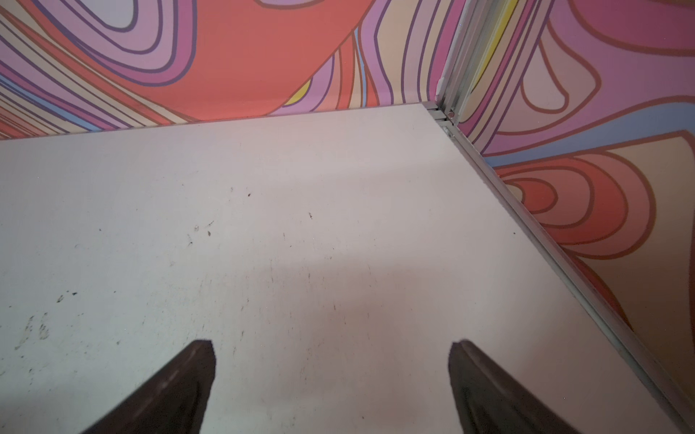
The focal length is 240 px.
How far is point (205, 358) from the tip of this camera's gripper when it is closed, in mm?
52

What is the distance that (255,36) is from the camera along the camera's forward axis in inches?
12.74

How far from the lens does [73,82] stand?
0.317 metres

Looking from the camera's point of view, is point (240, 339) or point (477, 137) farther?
point (477, 137)

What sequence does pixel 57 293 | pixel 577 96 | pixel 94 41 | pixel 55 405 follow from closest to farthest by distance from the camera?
pixel 55 405
pixel 57 293
pixel 577 96
pixel 94 41

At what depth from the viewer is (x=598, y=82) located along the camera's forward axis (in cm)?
22.3

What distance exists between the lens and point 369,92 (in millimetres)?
406

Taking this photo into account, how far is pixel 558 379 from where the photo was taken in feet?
0.554

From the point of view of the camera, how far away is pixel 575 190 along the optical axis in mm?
250

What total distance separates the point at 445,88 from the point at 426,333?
383 millimetres

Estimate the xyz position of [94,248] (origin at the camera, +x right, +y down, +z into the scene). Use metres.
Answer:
(-0.220, 0.028, 0.222)

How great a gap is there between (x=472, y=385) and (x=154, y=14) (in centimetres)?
43.1

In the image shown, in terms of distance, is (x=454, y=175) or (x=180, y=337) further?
(x=454, y=175)

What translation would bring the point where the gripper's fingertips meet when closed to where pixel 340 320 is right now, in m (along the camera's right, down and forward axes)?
(0.003, 0.025, 0.094)

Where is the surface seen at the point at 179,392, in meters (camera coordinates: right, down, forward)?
(-0.052, 0.055, 0.082)

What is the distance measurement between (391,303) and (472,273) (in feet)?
0.265

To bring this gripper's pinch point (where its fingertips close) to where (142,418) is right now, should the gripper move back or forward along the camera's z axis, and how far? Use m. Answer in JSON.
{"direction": "back", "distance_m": 0.028}

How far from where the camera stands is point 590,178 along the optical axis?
238mm

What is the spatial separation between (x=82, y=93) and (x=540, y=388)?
0.570 metres

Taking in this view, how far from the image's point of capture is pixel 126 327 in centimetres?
18.2

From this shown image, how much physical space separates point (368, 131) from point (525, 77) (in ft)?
0.640

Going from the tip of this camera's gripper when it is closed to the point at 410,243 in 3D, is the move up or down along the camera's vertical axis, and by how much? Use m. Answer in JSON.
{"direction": "up", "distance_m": 0.026}

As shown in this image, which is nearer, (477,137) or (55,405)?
(55,405)

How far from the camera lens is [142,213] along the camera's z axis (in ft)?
0.813

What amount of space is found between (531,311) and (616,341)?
0.243 feet

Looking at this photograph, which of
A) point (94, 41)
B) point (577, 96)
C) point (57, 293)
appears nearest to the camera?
point (57, 293)

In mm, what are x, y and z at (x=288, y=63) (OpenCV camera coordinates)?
(-68, -206, 352)
